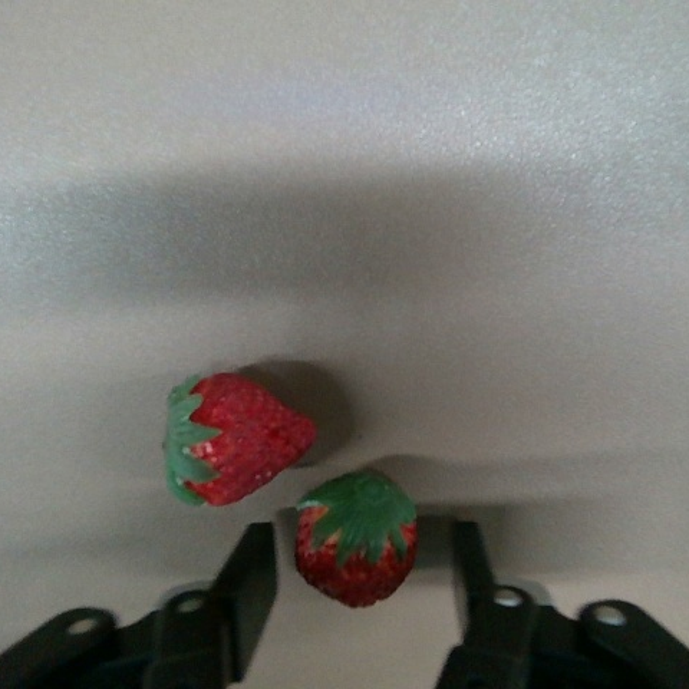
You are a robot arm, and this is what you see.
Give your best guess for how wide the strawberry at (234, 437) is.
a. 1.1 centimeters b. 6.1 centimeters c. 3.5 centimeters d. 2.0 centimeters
c.
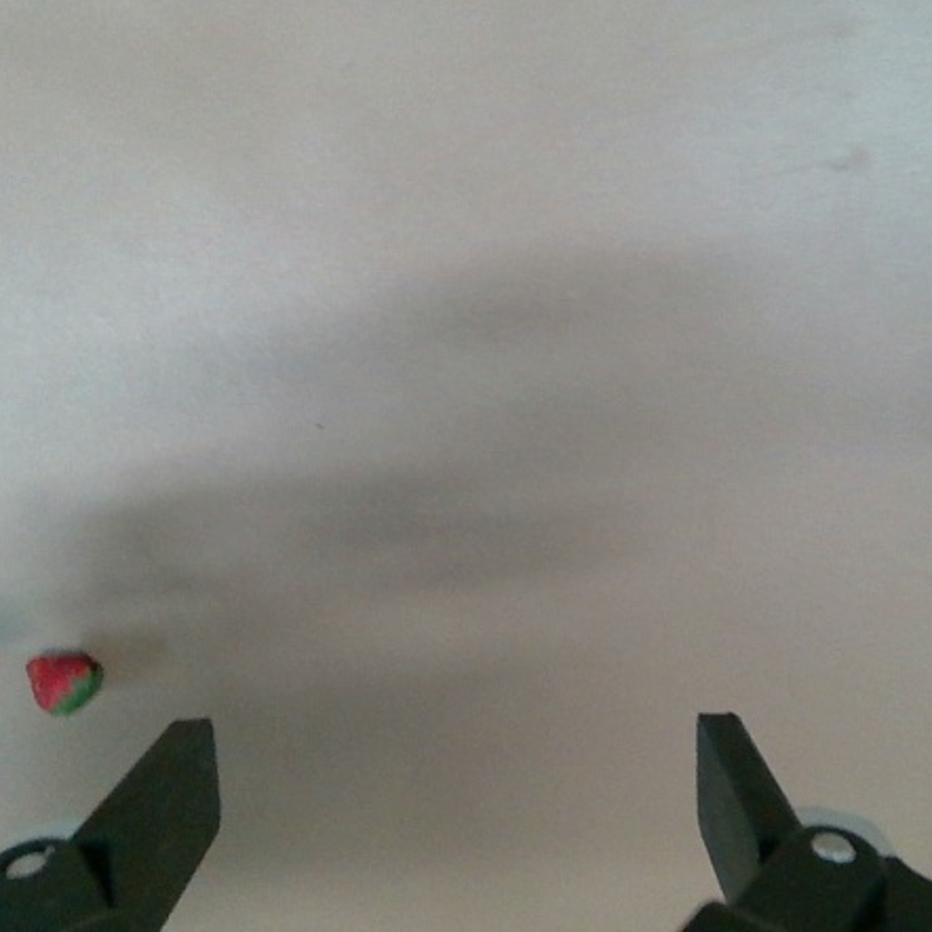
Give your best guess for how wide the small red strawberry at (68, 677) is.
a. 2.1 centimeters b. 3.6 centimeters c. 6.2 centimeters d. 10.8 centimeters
b.
